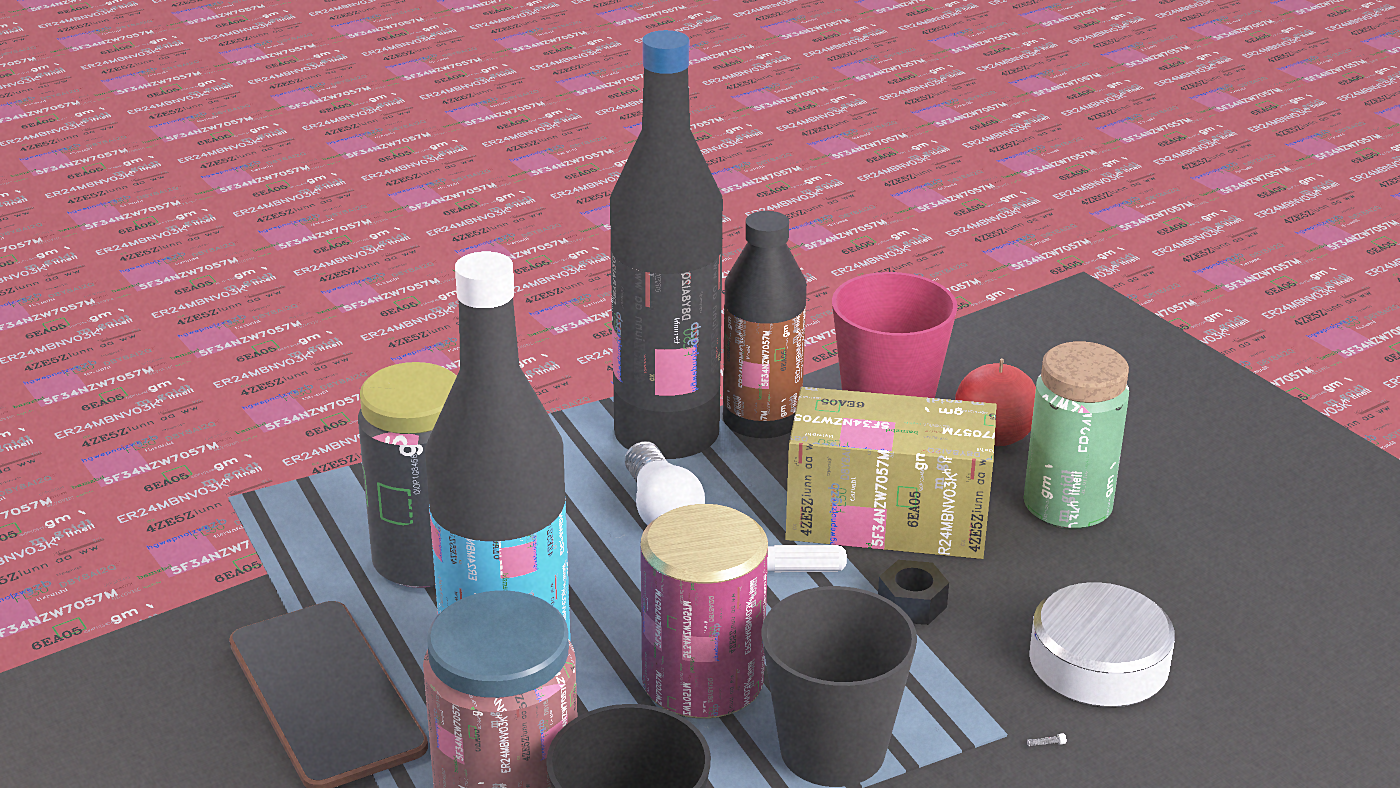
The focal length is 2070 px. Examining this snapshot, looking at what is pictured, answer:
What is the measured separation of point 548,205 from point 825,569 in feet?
8.013

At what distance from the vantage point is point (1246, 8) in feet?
14.798

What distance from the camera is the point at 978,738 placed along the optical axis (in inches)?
47.97

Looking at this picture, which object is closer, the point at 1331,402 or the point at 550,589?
the point at 550,589

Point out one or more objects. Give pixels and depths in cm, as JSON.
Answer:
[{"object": "bottle", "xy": [666, 270], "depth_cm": 137.5}, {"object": "jar", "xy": [400, 466], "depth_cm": 127.5}]

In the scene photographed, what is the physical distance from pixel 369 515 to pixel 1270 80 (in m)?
3.262

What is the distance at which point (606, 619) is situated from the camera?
4.293ft

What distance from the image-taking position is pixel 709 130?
13.064 ft

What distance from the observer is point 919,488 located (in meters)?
1.340

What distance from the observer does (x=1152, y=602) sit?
50.15 inches

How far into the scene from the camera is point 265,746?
121.1cm

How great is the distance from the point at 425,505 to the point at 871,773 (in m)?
0.325

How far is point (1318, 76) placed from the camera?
421.2cm

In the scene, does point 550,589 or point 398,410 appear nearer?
point 550,589

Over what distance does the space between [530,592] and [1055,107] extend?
3.106 metres

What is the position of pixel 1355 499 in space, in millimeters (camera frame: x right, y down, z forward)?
(452, 73, 1426)

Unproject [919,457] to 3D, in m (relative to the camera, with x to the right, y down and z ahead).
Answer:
(0.141, 0.041, 1.327)

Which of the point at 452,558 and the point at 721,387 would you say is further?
the point at 721,387
